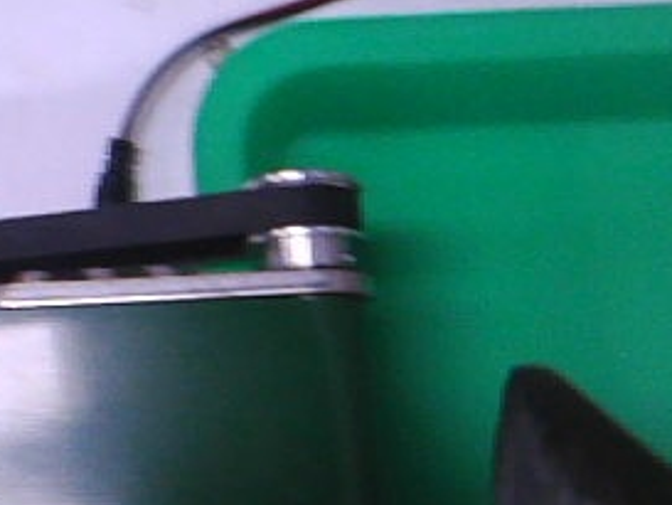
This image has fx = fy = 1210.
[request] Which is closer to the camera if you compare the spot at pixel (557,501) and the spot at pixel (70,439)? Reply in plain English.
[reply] The spot at pixel (557,501) is nearer the lens.
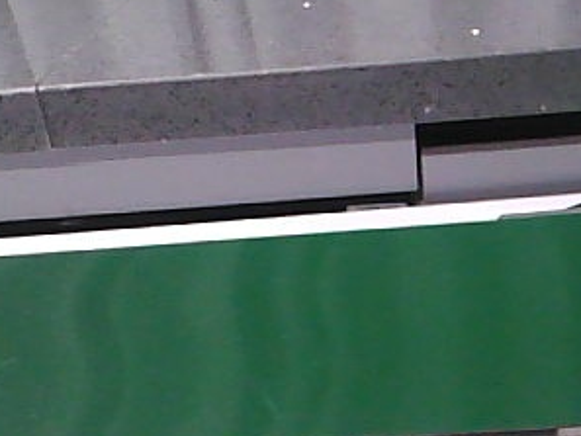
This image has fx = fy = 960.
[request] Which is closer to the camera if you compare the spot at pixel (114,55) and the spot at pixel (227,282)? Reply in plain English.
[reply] The spot at pixel (227,282) is nearer the lens.
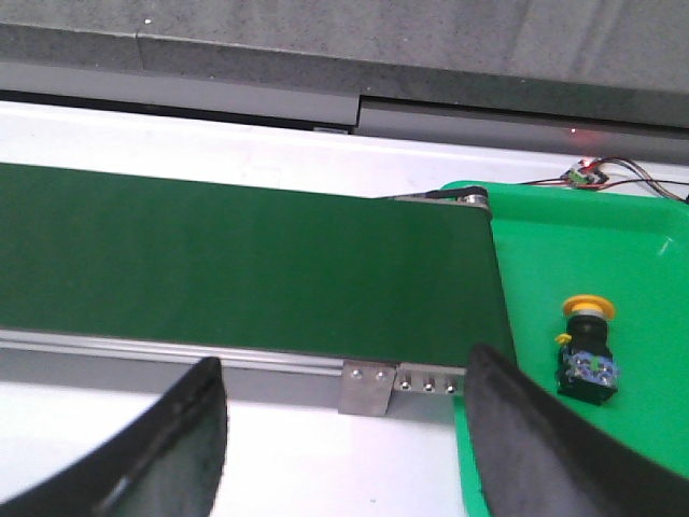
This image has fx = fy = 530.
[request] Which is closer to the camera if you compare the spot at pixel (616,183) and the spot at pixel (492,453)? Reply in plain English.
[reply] The spot at pixel (492,453) is nearer the lens.
